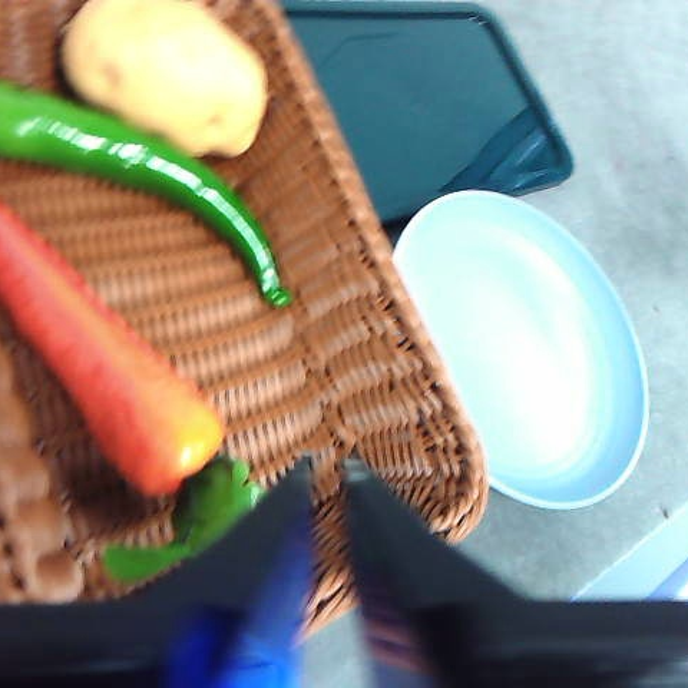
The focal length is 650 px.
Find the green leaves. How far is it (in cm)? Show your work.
Position in the image: (197, 509)
Endpoints: (116, 583), (248, 472)
Size in the image = √((248 - 116)² + (583 - 472)²) = 172 px
True size ≈ 6.0 cm
Depth = focal length × true size / size in the image = 650 × 6.0 / 172 = 22.7 cm
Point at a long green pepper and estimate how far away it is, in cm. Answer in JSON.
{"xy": [132, 156], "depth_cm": 29.0}
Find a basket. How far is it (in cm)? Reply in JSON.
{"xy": [412, 417], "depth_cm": 29.7}
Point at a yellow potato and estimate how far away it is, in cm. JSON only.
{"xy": [164, 72], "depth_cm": 28.2}
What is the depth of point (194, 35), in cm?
28.6
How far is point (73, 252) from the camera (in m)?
0.289
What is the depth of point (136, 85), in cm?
28.3
